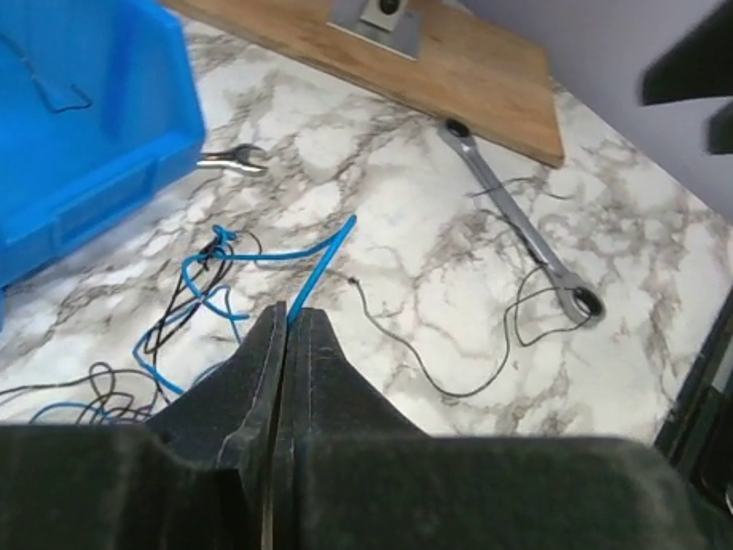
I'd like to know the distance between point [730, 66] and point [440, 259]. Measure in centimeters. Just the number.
24.4
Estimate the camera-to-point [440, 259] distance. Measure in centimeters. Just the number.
48.8
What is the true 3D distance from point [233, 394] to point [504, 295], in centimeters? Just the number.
42.1
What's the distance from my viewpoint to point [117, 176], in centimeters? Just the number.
32.8
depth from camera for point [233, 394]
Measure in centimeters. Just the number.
9.1
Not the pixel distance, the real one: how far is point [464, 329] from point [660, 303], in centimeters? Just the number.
22.7
